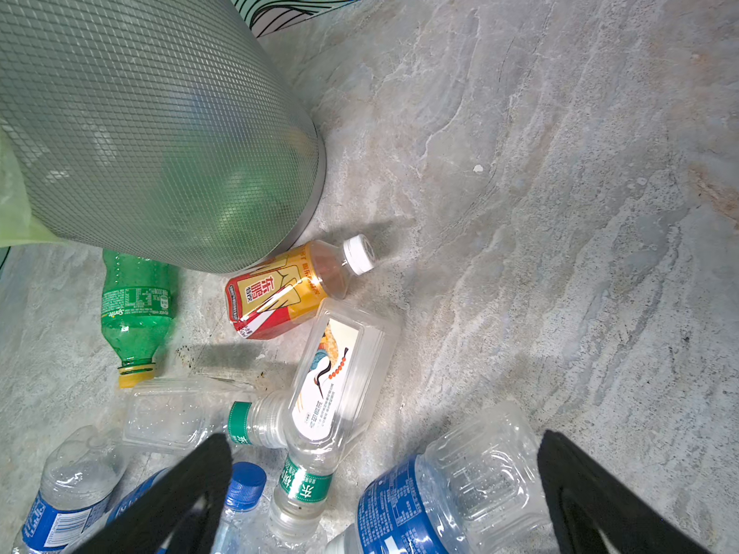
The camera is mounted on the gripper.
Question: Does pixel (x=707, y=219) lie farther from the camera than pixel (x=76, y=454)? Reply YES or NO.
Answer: NO

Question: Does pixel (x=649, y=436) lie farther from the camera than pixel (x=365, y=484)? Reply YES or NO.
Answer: NO

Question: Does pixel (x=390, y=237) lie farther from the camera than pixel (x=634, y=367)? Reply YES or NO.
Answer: YES

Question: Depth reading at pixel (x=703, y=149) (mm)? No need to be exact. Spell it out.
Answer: two hundred fifteen millimetres

